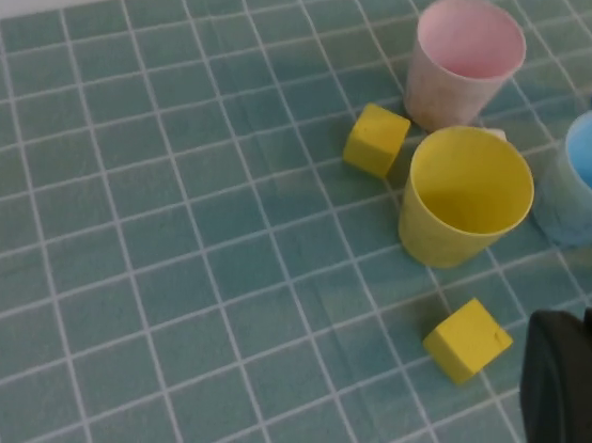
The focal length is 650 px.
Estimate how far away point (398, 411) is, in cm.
41.4
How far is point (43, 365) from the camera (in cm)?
40.5
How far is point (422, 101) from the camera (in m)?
0.49
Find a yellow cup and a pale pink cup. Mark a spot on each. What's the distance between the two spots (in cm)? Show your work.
Yellow cup: at (470, 182), depth ~ 45.2 cm
Pale pink cup: at (470, 45), depth ~ 49.7 cm
Difference across the image ~ 10.6 cm
Depth difference = 49.7 - 45.2 = 4.5 cm
Distance = sqrt(difference across the image**2 + depth difference**2) = sqrt(10.6**2 + 4.5**2) = 11.5 cm
